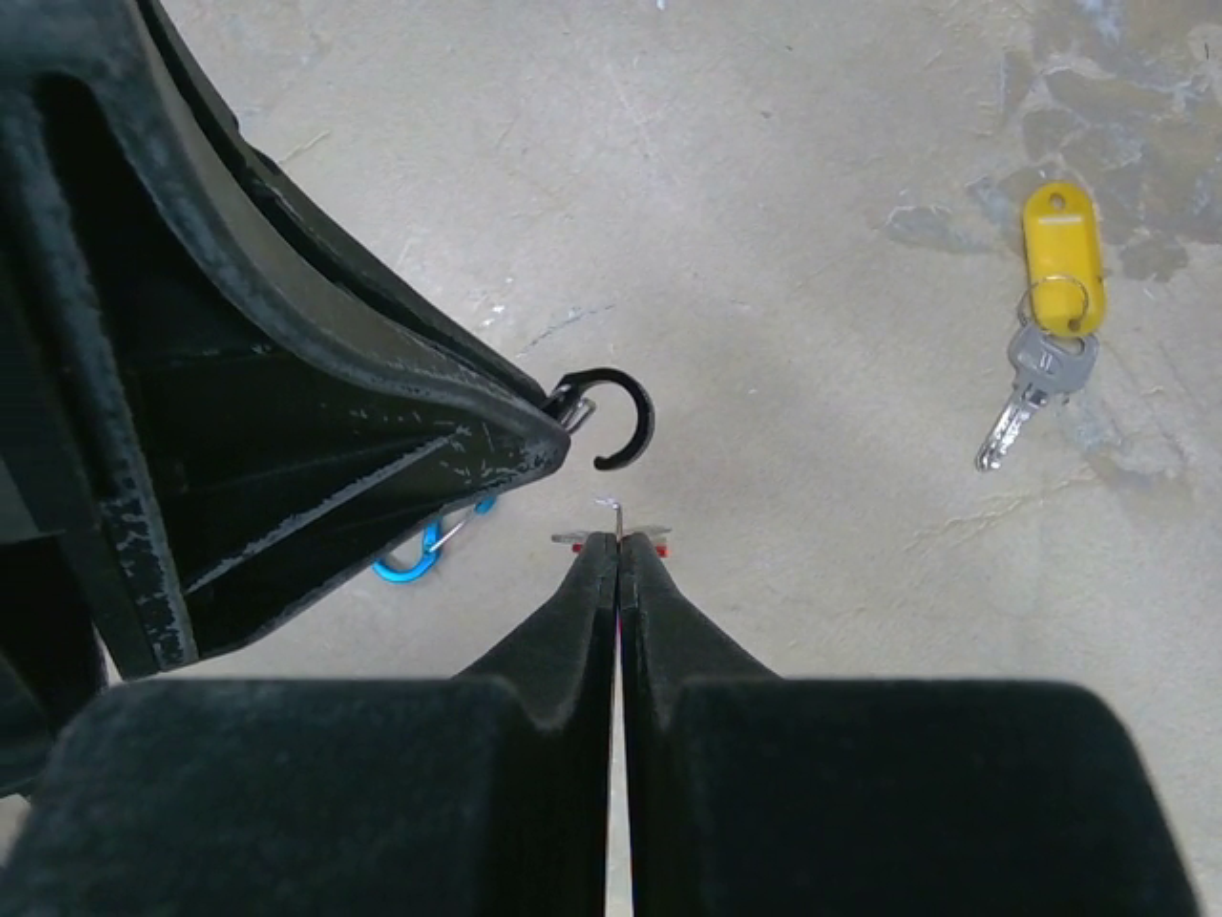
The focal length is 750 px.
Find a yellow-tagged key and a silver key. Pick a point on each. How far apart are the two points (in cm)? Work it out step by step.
Yellow-tagged key: at (1058, 214), depth ≈ 23.1 cm
Silver key: at (1051, 363), depth ≈ 23.4 cm
Gap across the image ≈ 4.6 cm
Depth gap = 23.4 - 23.1 = 0.3 cm
Straight-line distance = sqrt(gap across the image^2 + depth gap^2) = sqrt(4.6^2 + 0.3^2) = 4.6 cm
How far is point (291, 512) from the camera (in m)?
0.112
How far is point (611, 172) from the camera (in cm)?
24.6
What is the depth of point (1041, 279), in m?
0.228
